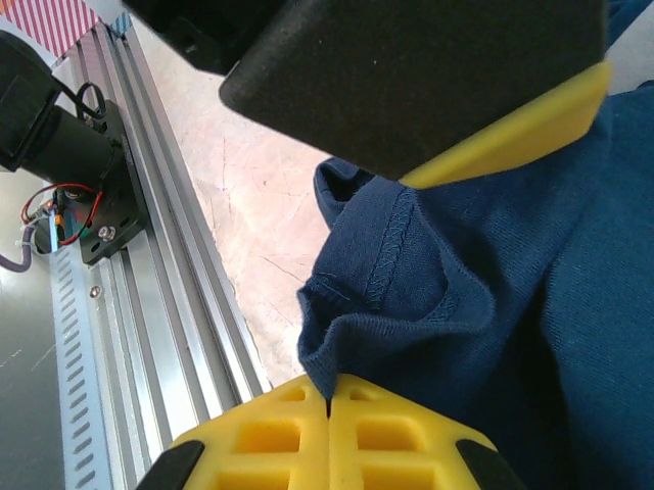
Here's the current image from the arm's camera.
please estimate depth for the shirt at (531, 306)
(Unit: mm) approximately 96 mm
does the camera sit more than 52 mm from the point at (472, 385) yes
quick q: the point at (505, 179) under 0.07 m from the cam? no
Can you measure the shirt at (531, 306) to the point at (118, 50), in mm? approximately 567 mm
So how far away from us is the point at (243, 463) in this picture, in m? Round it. approximately 0.06 m
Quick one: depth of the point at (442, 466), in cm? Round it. approximately 6 cm
